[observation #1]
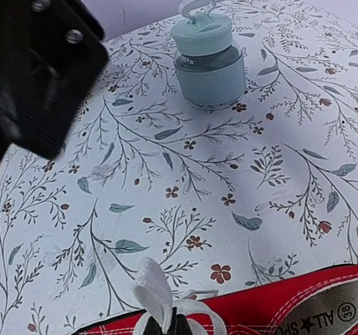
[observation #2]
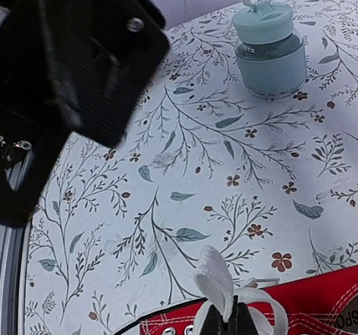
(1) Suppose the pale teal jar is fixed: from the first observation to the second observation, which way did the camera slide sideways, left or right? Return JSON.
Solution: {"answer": "left"}
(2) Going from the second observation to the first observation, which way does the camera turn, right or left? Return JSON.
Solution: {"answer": "right"}
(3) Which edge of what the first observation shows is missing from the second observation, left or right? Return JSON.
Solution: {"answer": "right"}
